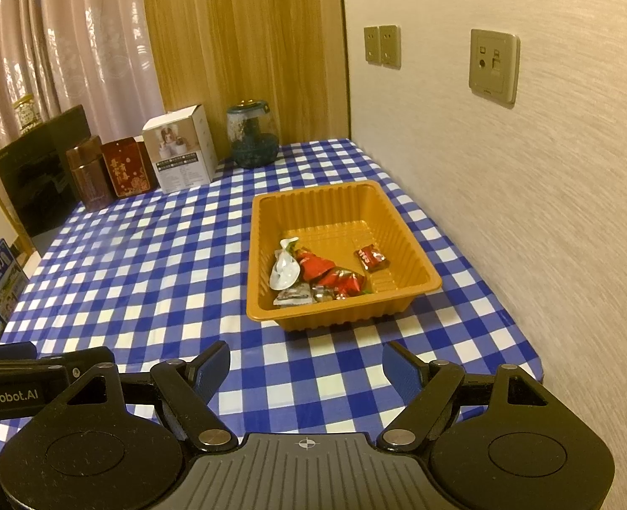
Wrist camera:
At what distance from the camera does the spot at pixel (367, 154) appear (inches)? 31.7in
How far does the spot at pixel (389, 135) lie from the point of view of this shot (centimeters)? 64.6cm
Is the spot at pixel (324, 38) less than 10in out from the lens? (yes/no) no
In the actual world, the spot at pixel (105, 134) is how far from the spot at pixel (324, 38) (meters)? 1.384m
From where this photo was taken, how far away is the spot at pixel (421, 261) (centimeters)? 36.1cm
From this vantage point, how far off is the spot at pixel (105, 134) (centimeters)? 139.1cm
